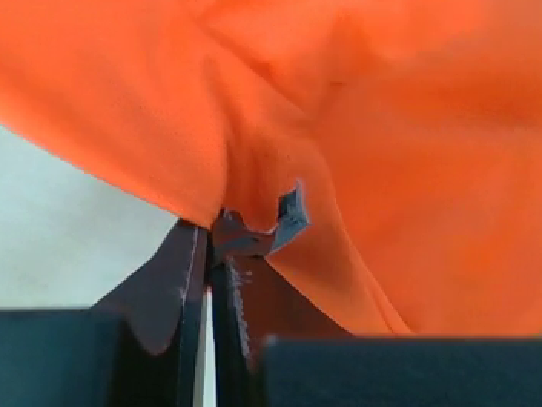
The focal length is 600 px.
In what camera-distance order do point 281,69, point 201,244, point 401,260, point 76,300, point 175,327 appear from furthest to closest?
1. point 76,300
2. point 401,260
3. point 281,69
4. point 201,244
5. point 175,327

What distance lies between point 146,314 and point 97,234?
16.67 inches

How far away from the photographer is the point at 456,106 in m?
0.392

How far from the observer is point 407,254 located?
0.389 meters

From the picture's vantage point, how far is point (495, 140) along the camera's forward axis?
1.293 feet

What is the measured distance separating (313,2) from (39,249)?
31.0 centimetres

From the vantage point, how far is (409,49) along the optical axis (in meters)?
0.381

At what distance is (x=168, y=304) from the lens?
0.087 meters

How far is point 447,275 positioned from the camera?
15.36 inches

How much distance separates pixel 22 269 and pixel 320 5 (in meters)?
0.333

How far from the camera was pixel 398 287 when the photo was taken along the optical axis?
38.7 centimetres

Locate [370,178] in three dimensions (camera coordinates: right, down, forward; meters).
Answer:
(0.062, -0.016, 0.381)

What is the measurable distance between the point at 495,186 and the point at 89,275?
314mm

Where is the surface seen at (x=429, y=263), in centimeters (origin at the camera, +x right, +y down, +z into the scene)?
(9.8, 3.7, 39.0)

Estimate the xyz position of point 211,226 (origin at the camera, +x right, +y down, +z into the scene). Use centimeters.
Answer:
(-1.3, 0.5, 12.9)

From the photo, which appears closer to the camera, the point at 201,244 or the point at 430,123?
the point at 201,244

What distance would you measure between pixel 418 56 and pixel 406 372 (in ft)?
1.228

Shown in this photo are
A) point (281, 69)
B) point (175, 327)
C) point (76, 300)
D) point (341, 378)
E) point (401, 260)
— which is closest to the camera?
point (341, 378)

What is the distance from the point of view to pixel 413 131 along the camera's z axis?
15.22 inches

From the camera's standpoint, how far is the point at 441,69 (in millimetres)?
387

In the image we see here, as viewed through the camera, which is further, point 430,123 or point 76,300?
point 76,300

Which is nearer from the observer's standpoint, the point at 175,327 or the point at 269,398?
the point at 269,398

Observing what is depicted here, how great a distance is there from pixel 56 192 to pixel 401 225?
280 mm
